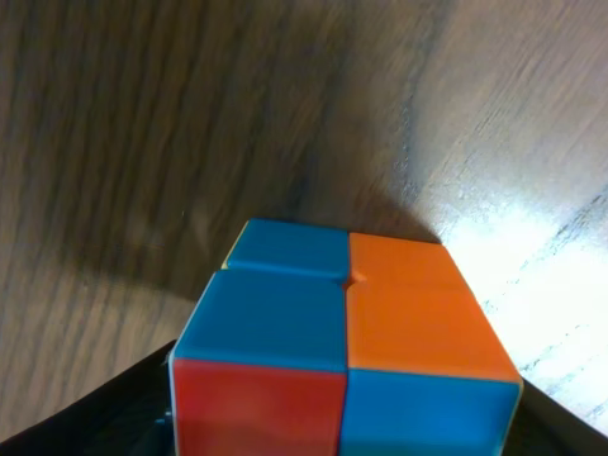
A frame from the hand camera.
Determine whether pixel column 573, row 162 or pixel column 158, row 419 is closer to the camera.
pixel column 158, row 419
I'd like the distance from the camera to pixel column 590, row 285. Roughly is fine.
around 103 mm
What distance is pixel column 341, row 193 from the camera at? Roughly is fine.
around 99 mm
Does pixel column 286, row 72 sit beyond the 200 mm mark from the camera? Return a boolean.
false
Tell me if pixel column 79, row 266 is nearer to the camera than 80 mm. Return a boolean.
false
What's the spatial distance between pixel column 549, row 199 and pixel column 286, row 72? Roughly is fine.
around 68 mm
